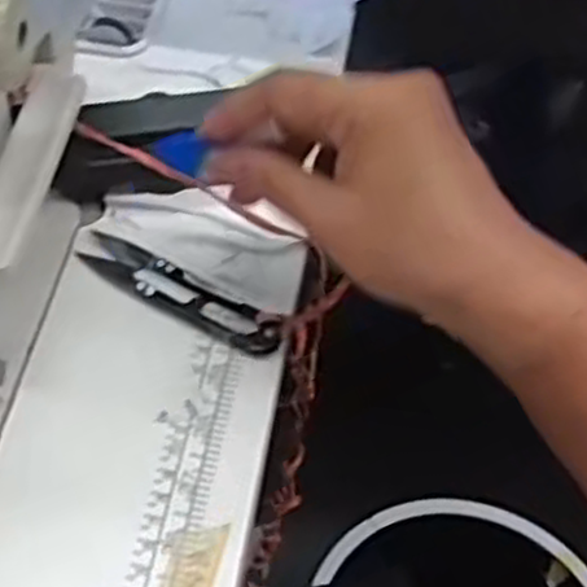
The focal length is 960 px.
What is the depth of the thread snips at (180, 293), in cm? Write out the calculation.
Opposite edges: (78, 248), (280, 347)
Physical size ≈ 10.1 cm
Size in pixels = √((280 − 78)² + (347 − 248)²) = 225 px
Distance = focal length × physical size ÷ size in pixels = 960 × 10.1 ÷ 225 = 43.1 cm
